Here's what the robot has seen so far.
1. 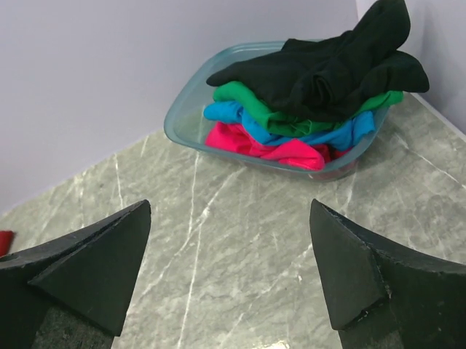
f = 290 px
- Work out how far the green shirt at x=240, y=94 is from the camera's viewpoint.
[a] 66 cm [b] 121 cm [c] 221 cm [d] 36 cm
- d
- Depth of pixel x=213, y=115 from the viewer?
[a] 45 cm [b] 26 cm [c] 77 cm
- a
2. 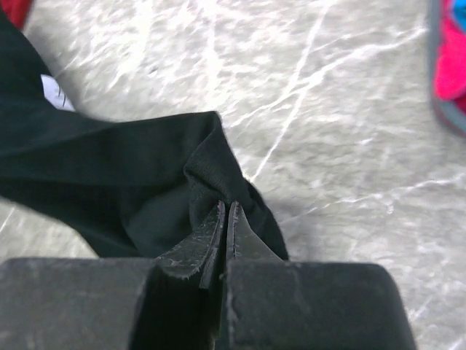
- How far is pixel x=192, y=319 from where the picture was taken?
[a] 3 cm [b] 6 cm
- b
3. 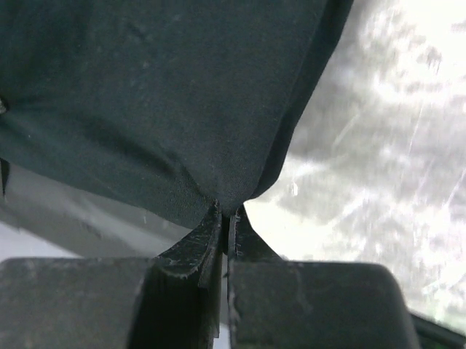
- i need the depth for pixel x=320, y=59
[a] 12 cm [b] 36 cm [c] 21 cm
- c
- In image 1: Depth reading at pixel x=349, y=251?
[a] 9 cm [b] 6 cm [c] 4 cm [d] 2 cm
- a
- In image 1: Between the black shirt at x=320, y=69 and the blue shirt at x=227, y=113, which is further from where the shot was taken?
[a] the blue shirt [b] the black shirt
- a
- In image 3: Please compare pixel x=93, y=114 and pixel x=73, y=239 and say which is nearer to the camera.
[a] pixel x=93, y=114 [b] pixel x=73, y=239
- a
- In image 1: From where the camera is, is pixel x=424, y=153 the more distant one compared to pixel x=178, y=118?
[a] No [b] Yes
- a
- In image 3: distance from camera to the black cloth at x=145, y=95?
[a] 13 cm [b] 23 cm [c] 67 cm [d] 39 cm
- b
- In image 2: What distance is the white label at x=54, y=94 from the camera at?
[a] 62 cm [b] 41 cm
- b
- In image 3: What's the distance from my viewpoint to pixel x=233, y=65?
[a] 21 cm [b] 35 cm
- a
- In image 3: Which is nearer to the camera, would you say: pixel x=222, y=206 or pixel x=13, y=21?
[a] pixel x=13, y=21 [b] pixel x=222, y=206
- b
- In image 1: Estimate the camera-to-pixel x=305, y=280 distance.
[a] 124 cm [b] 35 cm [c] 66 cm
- b
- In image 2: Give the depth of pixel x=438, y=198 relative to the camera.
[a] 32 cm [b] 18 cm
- a
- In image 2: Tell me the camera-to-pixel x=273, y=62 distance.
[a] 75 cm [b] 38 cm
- b
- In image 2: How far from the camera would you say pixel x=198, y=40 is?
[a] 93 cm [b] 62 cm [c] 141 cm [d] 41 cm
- d
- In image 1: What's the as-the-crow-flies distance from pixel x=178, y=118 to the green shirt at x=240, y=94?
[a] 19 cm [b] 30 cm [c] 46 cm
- a
